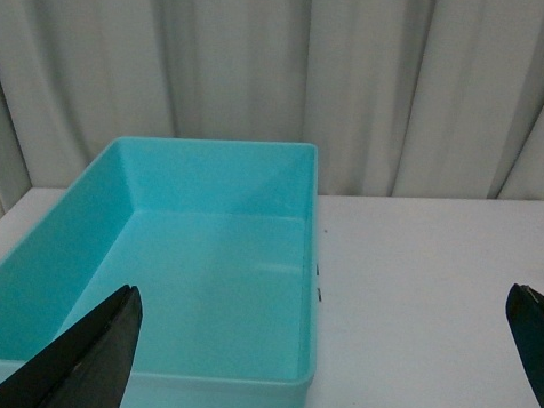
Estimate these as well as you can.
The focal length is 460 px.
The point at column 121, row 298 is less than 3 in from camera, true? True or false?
False
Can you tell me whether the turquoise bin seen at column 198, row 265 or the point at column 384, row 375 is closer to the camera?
The closer one is the point at column 384, row 375.
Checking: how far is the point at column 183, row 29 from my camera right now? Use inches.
Around 20.0 in.
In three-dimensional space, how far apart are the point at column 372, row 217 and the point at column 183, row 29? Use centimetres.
That's roughly 32.2 cm.
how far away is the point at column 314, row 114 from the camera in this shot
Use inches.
It's roughly 21.7 in from the lens.
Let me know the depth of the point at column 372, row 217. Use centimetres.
The point at column 372, row 217 sits about 58.5 cm away.
